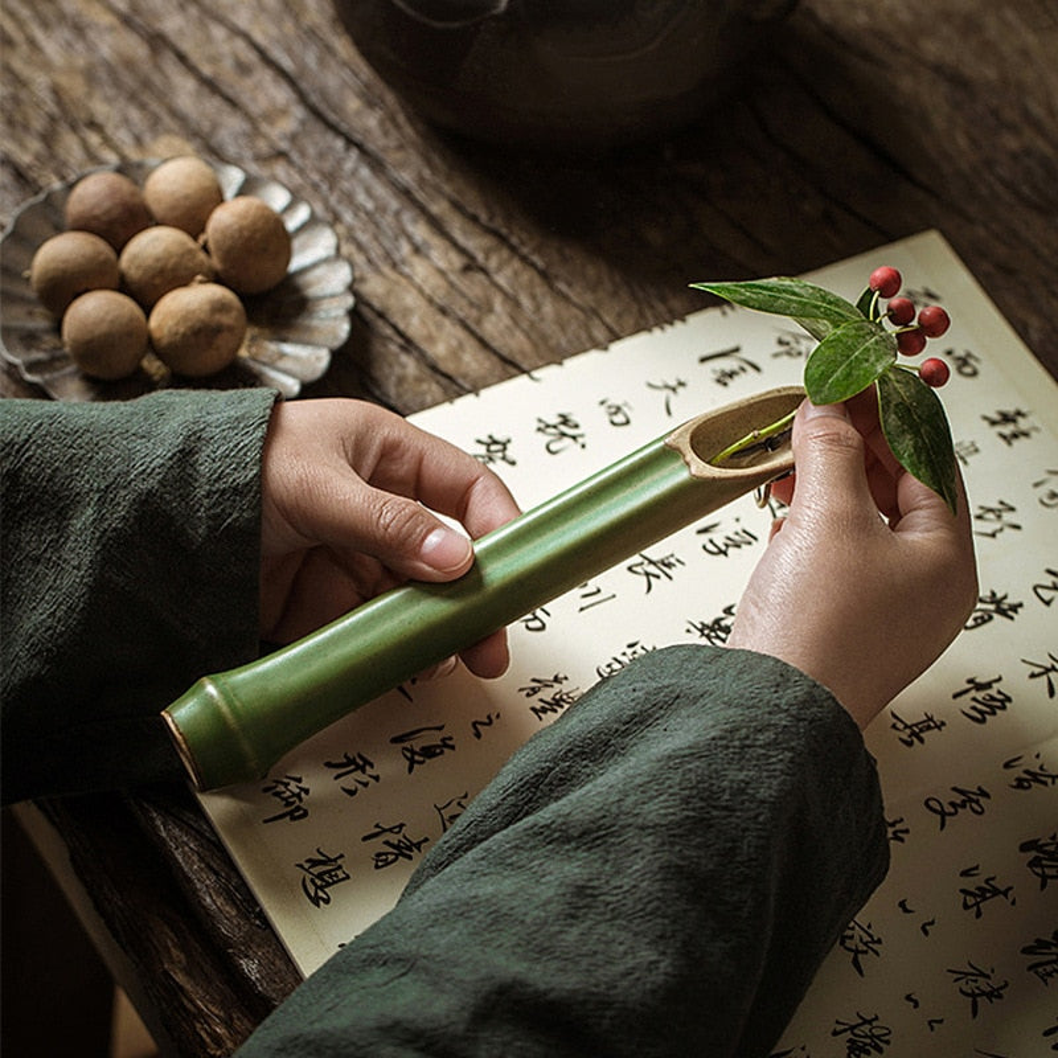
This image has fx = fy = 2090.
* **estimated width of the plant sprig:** 7.2cm
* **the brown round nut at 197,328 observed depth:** 61.4cm
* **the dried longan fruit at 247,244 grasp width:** 3.0cm
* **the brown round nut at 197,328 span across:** 2.7cm
